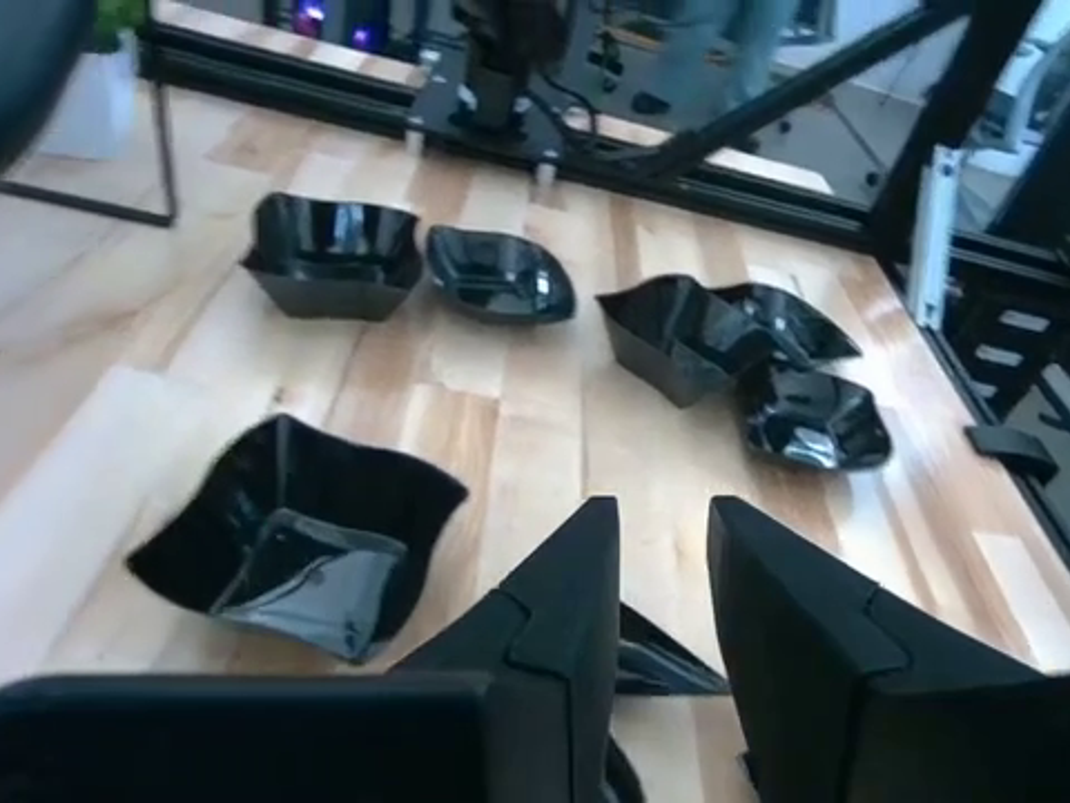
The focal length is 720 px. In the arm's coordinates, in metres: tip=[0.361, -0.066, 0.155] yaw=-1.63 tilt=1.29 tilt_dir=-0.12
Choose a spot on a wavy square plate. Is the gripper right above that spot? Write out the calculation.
Wavy square plate: at (297, 536)
Going straight down, the gripper lands: below the picture
Error right in the picture ≈ -0.101 m
Error up in the picture ≈ 0.122 m
Picture right, in the arm's axes = (cos(yaw), sin(yaw)) = (cos(-1.63), sin(-1.63)) = (-0.059, -0.998)
Picture up, in the arm's axes = (-sin(yaw), cos(yaw)) = (0.998, -0.059)
Move = error right × picture right + error up × picture up = -0.101 × (-0.059, -0.998) + 0.122 × (0.998, -0.059) = (0.128, 0.094) m
Target = tip + move = (0.361, -0.066) + (0.128, 0.094) = (0.489, 0.028) m
Distance to move = √(0.128² + 0.094²) = 0.159 m
Lined up (within 0.02 m)? 0.159 ≥ 0.02, so no
